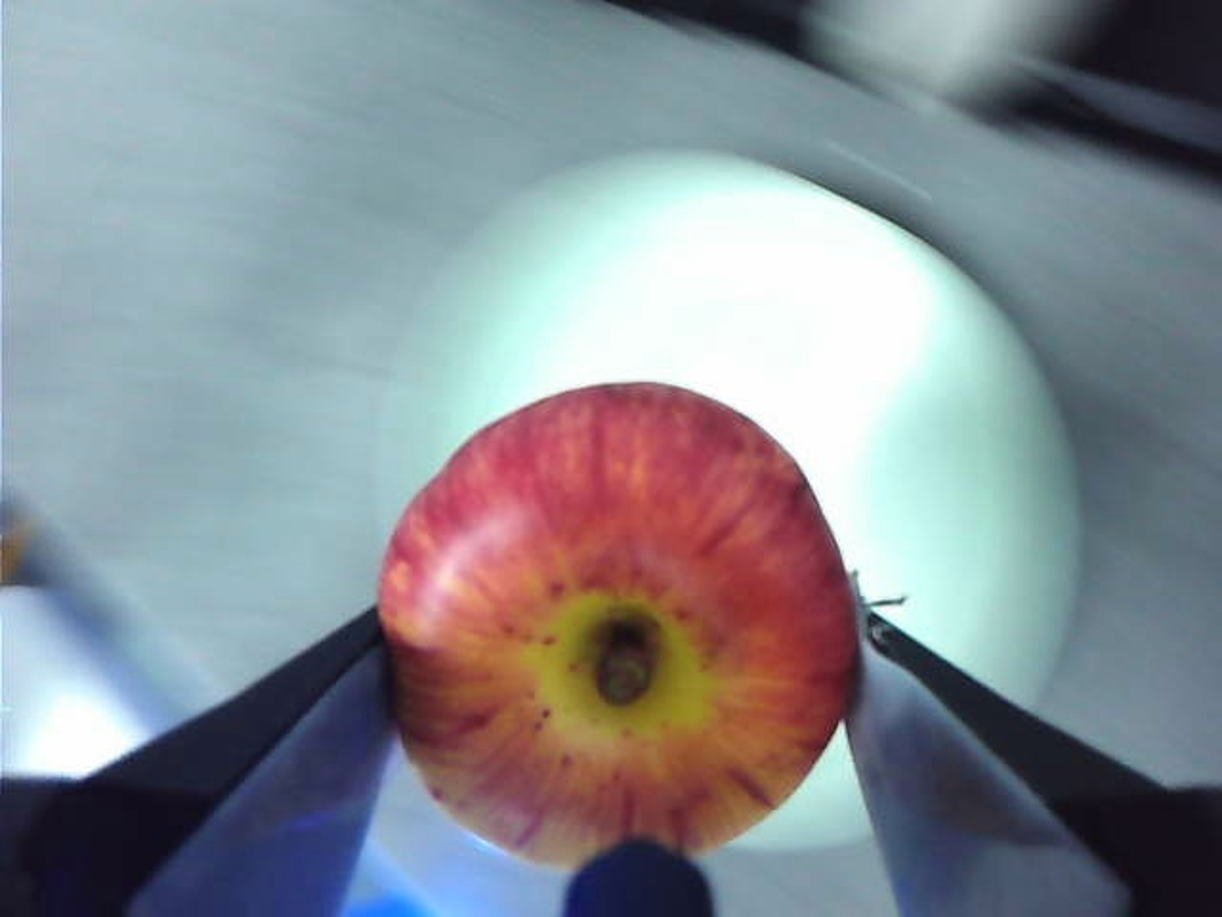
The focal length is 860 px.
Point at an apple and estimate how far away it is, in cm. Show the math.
Pixel: (617, 591)
Opposite edges: (389, 655), (852, 589)
Size in the image = sqrt((852 - 389)^2 + (655 - 589)^2) = 468 px
Actual size: about 6.4 cm
Depth = focal length * actual size / size in the image = 860 * 6.4 / 468 = 11.8 cm
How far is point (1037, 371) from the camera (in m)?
0.26
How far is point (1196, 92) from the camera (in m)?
0.23
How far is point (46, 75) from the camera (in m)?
0.46
